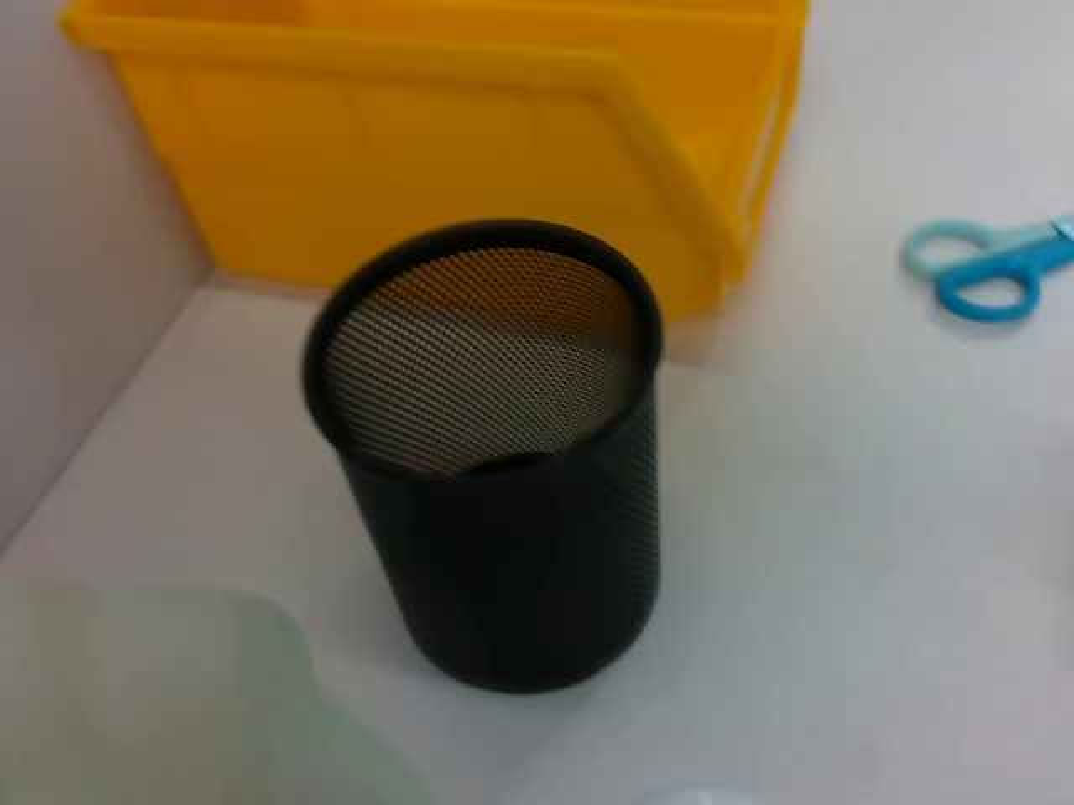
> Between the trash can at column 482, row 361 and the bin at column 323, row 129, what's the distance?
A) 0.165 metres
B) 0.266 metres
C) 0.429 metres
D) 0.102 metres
D
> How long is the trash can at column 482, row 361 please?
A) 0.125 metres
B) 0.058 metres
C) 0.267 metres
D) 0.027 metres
A
